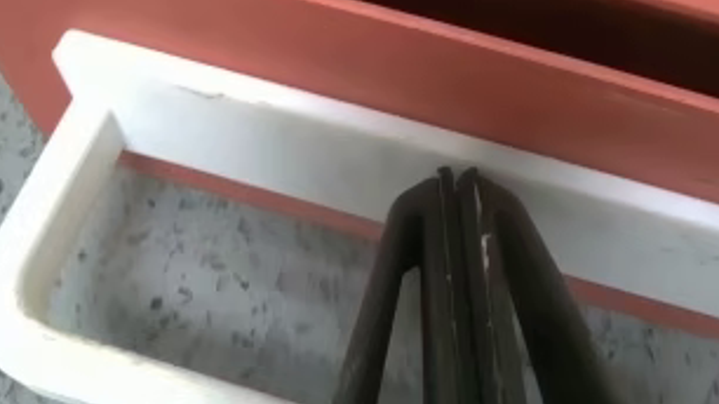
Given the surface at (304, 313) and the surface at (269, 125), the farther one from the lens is the surface at (304, 313).
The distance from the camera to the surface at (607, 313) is 16.5 centimeters.
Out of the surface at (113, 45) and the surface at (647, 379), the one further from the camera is the surface at (647, 379).
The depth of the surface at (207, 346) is 16.2 centimeters.
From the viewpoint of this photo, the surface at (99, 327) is 16.3 centimeters away.
